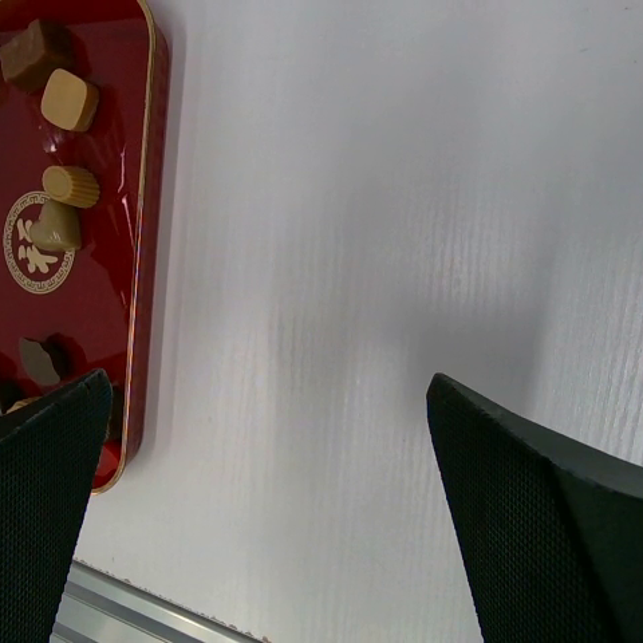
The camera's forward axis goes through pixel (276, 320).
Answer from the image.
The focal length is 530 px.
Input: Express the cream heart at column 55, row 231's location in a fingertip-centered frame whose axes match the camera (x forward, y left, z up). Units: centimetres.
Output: [11.1, 10.8, 6.3]
